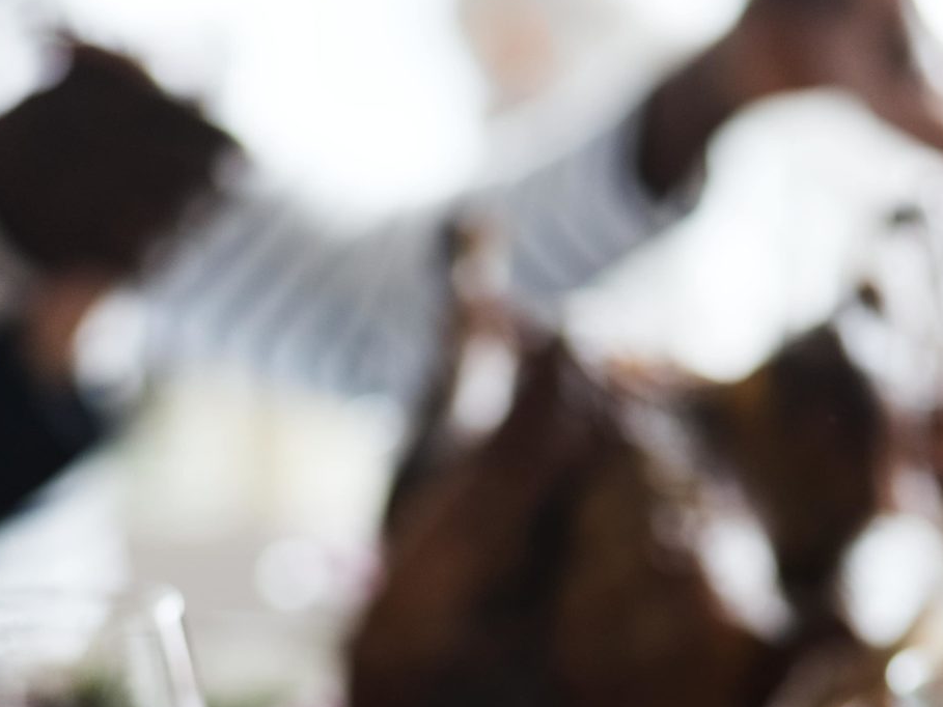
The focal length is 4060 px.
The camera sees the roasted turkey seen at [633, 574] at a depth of 1.822m.
